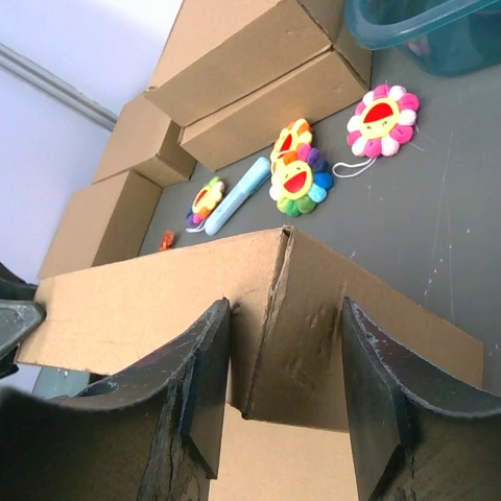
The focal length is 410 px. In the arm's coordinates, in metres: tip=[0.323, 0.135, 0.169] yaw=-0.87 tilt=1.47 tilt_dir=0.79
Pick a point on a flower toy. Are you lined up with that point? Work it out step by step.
Flower toy: pixel (302, 180)
Spot straight below the gripper: (290, 309)
Gap right in the image ≈ -0.106 m (measured in the arm's xy plane; from this camera angle, the point appears right of the landing spot)
Gap up in the image ≈ 0.216 m
Image right, in the arm's axes = (cos(yaw), sin(yaw)) = (cos(-0.87), sin(-0.87)) = (0.645, -0.764)
Image up, in the arm's axes = (-sin(yaw), cos(yaw)) = (0.764, 0.645)
Move = gap right × image right + gap up × image up = -0.106 × (0.645, -0.764) + 0.216 × (0.764, 0.645) = (0.097, 0.220) m
Target = tip + move = (0.323, 0.135) + (0.097, 0.220) = (0.420, 0.355) m
Distance to move = √(0.097² + 0.220²) = 0.240 m
Lined up (within 0.02 m)? 0.240 ≥ 0.02, so no
